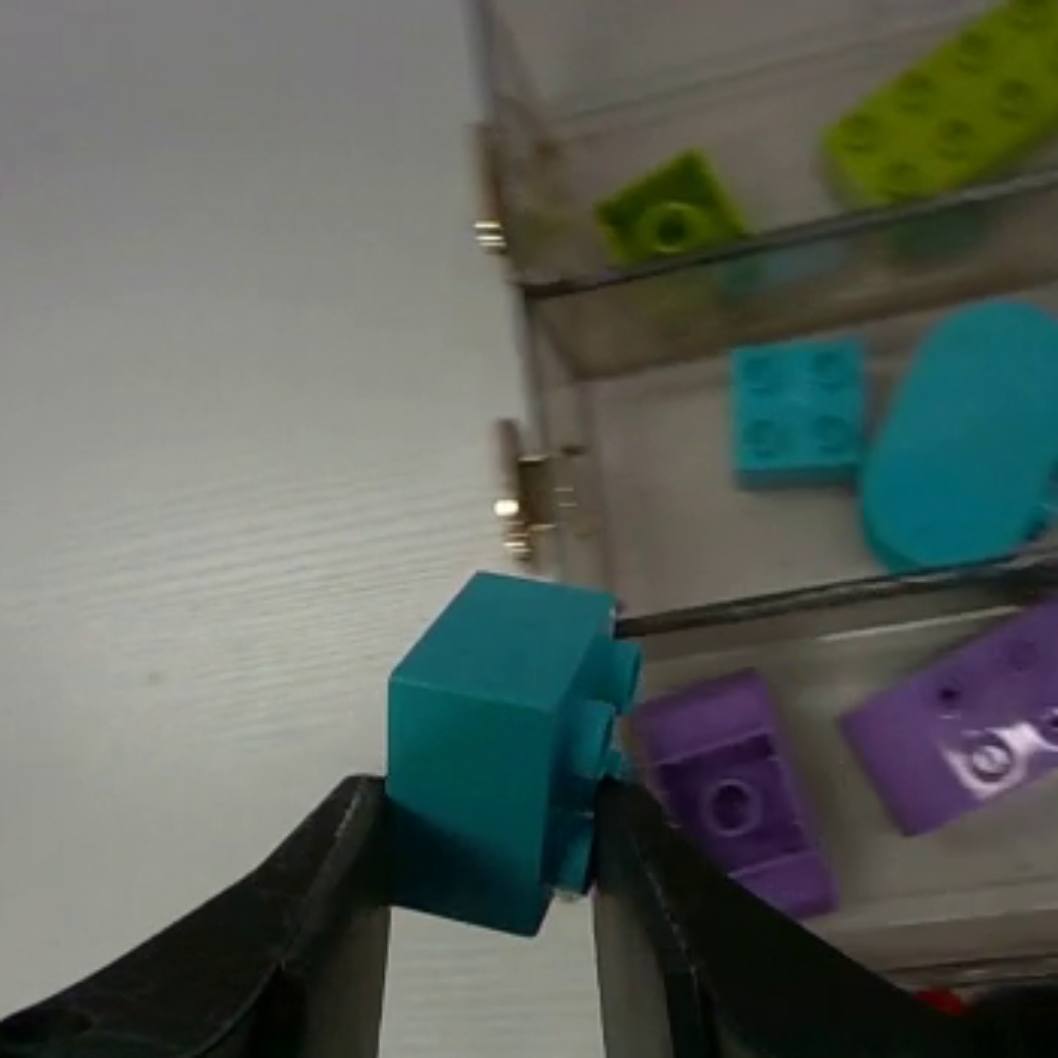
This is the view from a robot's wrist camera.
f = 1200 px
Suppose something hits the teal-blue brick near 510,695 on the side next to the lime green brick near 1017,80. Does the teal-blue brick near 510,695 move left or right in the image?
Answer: left
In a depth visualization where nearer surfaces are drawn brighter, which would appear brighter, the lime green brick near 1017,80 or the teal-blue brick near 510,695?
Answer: the teal-blue brick
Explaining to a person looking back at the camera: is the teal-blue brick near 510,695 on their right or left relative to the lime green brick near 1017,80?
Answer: right
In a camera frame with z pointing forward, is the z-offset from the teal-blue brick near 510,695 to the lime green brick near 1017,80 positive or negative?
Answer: positive
